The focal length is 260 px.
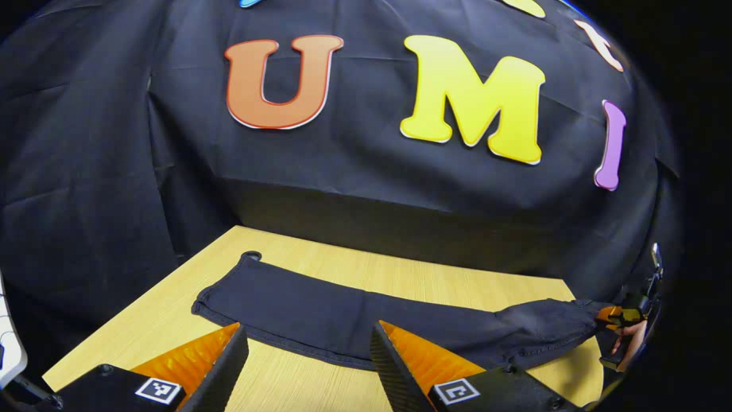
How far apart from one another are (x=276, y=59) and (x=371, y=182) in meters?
0.440

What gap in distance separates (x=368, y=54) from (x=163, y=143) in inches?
25.70

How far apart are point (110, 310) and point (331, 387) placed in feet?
2.593

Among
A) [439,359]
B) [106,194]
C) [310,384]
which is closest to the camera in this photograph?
[439,359]

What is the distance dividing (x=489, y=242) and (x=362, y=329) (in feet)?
1.424

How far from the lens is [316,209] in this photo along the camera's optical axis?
64.5cm

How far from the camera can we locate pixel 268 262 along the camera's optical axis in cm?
56.8

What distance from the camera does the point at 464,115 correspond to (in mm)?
505

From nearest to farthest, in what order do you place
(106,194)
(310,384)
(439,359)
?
1. (439,359)
2. (310,384)
3. (106,194)

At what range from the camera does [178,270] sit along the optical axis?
1.484 ft

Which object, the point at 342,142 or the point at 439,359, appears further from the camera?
the point at 342,142

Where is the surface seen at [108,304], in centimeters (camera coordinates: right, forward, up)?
(-80.1, 42.8, -34.4)

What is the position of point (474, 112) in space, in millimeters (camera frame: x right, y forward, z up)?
(251, 498, 236)

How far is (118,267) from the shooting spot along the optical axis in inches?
18.90

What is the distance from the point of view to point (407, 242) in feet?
2.171

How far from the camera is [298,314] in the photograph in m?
0.415

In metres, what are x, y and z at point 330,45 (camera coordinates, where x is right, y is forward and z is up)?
(-0.061, 0.496, 0.441)

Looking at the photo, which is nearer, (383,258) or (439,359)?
(439,359)

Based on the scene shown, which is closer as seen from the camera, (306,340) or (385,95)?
(306,340)

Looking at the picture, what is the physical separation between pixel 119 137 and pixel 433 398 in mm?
884

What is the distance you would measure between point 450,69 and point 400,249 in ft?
1.718

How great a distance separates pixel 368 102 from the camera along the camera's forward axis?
1.737ft

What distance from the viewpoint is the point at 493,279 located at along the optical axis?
654 millimetres
